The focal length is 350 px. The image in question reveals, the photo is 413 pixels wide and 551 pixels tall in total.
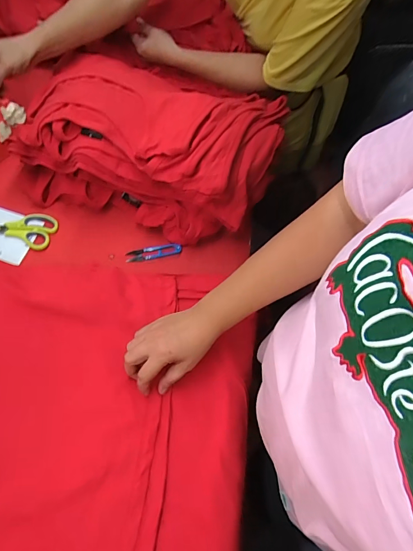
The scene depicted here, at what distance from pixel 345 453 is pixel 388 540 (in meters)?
0.055

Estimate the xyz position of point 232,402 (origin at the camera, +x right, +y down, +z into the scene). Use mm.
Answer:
(33, 199, 522)

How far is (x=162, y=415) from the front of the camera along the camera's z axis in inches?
19.57

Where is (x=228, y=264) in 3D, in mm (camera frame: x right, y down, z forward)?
(30, -13, 660)

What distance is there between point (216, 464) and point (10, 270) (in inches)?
17.14

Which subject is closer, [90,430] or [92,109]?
[90,430]

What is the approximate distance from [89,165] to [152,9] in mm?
470

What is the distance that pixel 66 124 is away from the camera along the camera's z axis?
0.586 metres

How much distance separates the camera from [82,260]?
62.0 centimetres

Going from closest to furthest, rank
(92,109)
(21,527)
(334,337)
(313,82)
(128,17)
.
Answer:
(334,337) → (21,527) → (92,109) → (128,17) → (313,82)

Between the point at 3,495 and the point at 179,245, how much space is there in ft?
1.580

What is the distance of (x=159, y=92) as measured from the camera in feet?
2.242

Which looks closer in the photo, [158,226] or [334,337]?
[334,337]

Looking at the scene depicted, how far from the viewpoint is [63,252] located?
621 millimetres

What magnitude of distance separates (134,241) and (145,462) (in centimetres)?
38.5

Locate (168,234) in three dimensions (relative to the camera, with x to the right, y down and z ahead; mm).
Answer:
(-80, -69, 655)

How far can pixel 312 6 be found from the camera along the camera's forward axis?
709 millimetres

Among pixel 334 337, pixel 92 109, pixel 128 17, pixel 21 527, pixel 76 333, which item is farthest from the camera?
pixel 128 17

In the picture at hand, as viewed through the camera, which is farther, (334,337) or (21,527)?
(21,527)

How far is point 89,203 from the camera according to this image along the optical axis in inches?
25.59

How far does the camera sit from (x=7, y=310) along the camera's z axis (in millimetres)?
484

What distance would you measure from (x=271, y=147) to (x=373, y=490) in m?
0.609

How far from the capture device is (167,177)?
0.591 meters
